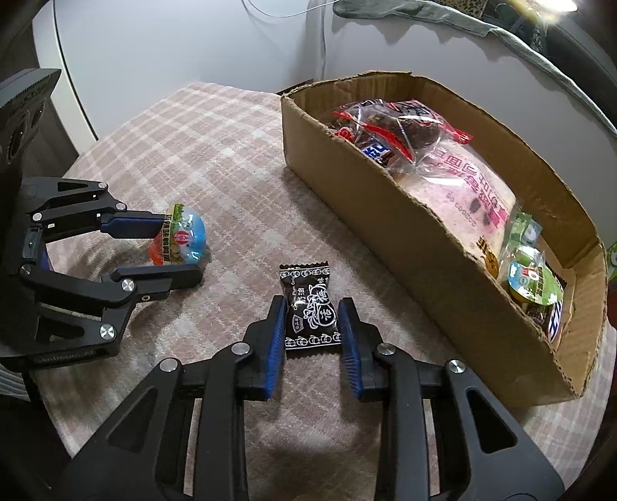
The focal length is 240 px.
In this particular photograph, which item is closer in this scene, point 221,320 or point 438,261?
point 438,261

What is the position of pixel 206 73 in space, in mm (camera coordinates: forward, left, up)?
(354, 208, 343)

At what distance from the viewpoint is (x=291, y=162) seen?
0.566 ft

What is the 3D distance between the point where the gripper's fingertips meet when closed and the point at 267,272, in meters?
0.034

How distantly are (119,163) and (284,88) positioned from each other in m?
0.525

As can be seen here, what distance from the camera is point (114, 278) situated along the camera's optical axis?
0.287ft

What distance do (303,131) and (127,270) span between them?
0.405 ft

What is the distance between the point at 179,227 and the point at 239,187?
64mm

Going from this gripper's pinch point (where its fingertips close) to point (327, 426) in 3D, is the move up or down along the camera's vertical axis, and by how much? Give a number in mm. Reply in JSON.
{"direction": "down", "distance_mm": 55}

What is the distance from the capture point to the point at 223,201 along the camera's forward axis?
167 millimetres

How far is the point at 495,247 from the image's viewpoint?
0.107 meters

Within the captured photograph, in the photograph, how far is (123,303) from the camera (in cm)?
8.3

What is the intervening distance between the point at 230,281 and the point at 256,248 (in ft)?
0.086

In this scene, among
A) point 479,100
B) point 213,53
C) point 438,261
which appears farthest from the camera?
point 479,100

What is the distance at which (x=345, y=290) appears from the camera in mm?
133

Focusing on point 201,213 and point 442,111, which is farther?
point 442,111

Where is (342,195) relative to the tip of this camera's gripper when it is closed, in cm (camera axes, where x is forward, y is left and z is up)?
(0.7, -1.8, 6.4)

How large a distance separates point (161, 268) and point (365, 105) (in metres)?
0.164

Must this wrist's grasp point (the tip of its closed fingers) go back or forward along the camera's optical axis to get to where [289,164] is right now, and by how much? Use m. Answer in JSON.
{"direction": "forward", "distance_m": 0.050}

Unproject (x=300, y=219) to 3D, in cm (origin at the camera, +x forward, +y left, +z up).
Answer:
(15.8, 0.6, 1.6)

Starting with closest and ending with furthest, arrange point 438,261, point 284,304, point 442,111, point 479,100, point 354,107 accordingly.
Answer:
point 438,261 → point 284,304 → point 354,107 → point 442,111 → point 479,100

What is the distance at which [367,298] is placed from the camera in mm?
130

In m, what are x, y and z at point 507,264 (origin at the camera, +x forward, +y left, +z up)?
(0.127, -0.142, -0.015)

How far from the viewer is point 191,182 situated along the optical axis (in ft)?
0.585

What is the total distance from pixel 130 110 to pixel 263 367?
449 millimetres

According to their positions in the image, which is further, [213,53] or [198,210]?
[213,53]

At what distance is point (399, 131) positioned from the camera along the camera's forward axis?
108 millimetres
